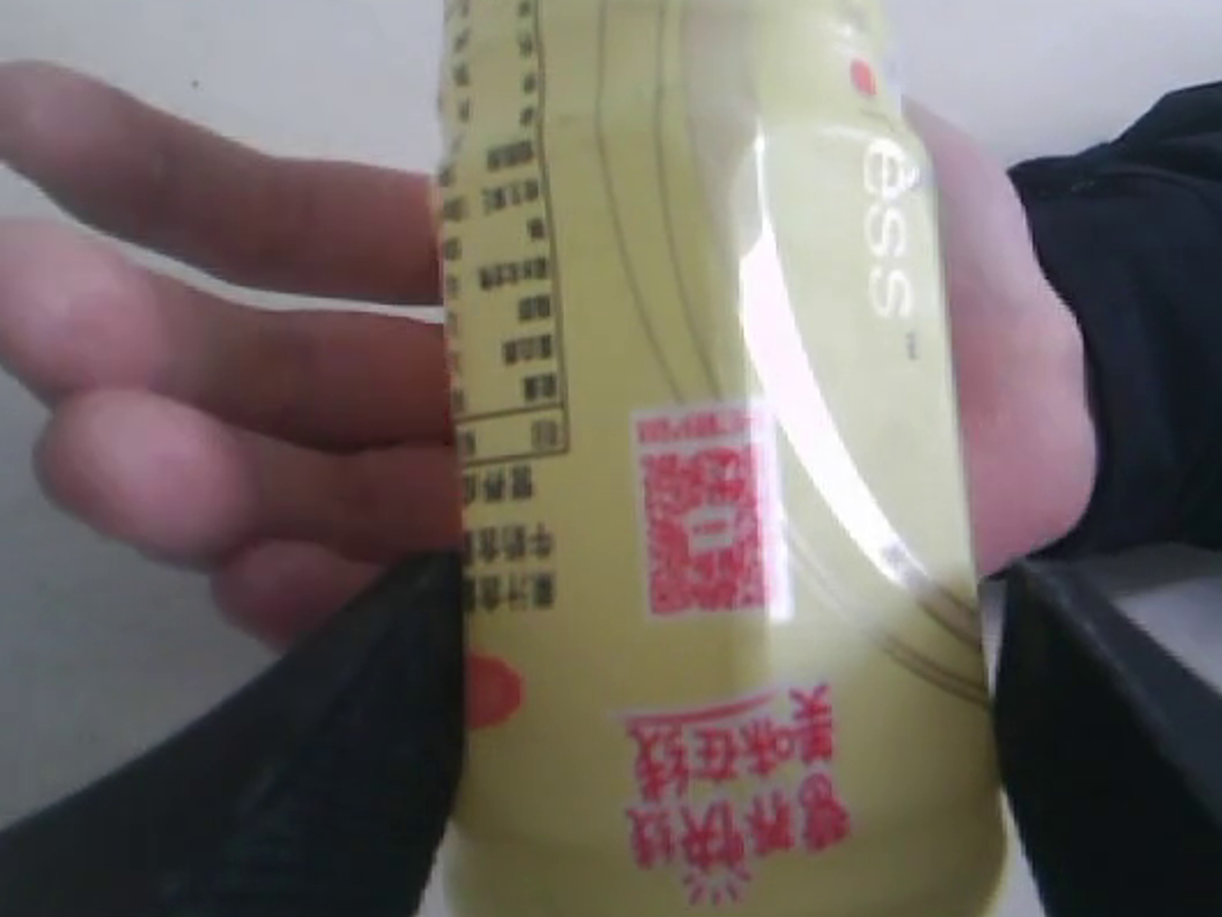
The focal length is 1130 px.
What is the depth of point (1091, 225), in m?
0.23
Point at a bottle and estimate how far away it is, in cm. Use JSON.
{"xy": [731, 701], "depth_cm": 9.7}
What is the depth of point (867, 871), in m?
0.10
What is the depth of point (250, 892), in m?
0.07
